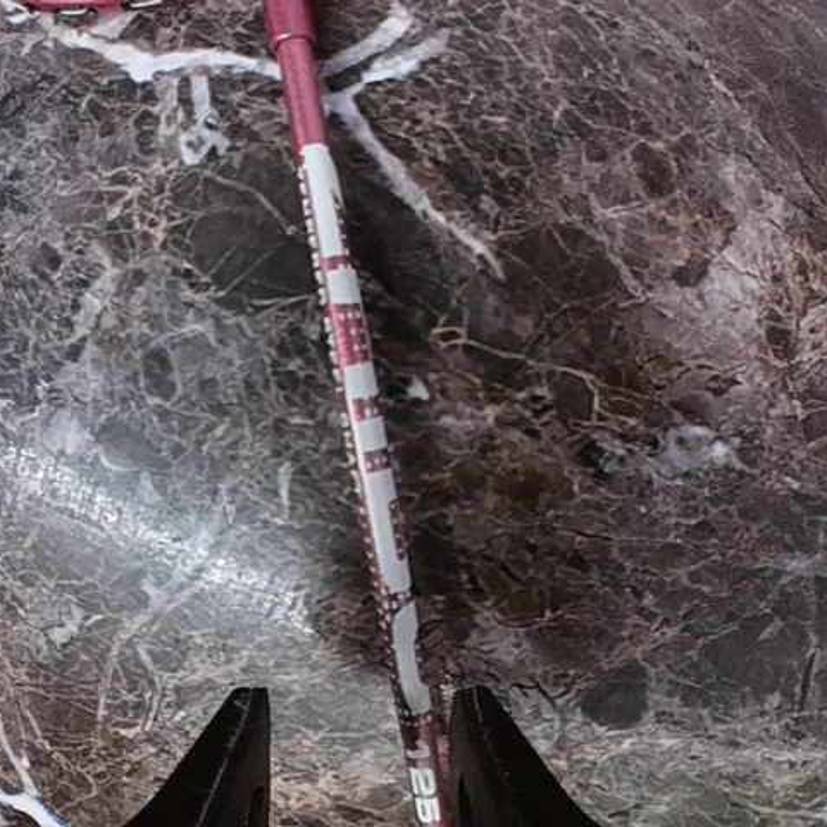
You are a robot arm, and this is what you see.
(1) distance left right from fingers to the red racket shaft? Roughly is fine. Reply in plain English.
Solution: Should be 13mm left.
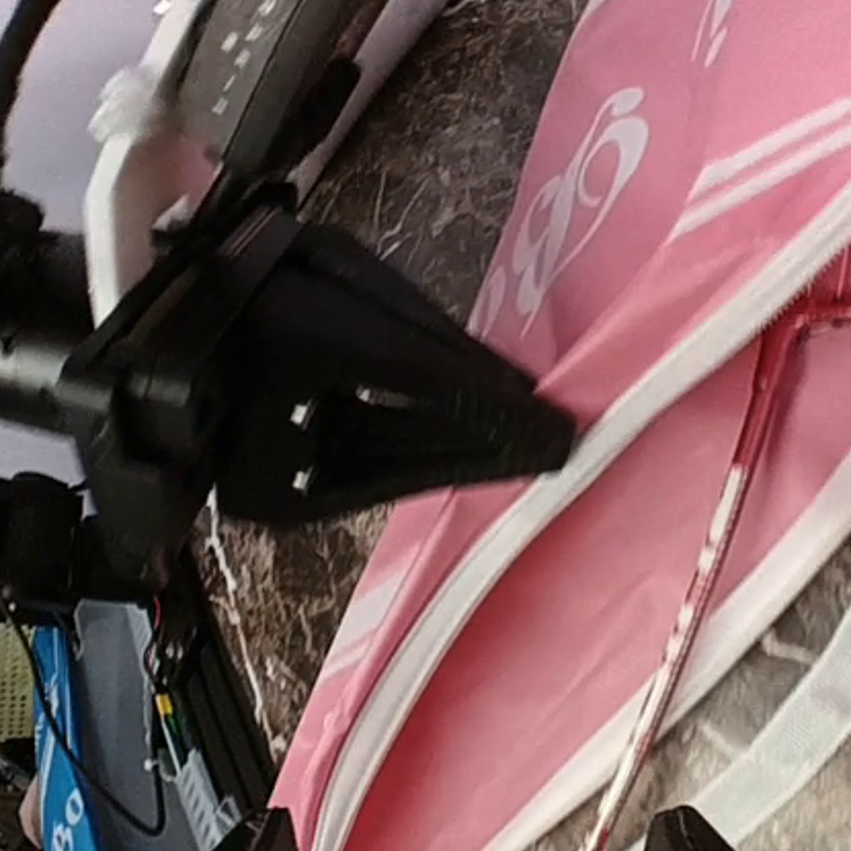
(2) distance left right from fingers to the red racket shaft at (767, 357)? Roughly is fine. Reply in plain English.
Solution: Should be 80mm right.
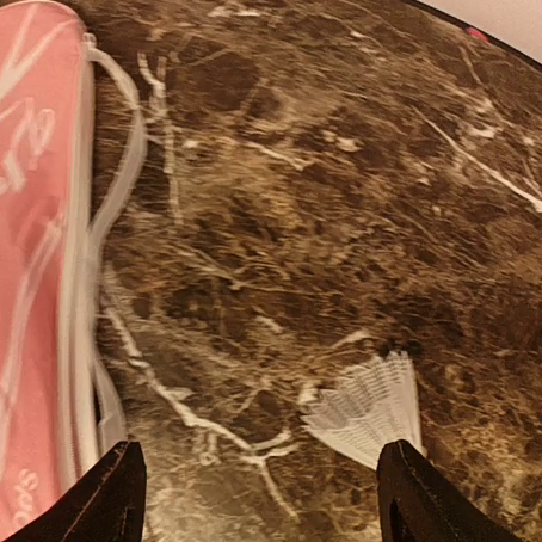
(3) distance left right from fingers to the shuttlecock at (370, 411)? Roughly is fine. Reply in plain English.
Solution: Should be 63mm right.
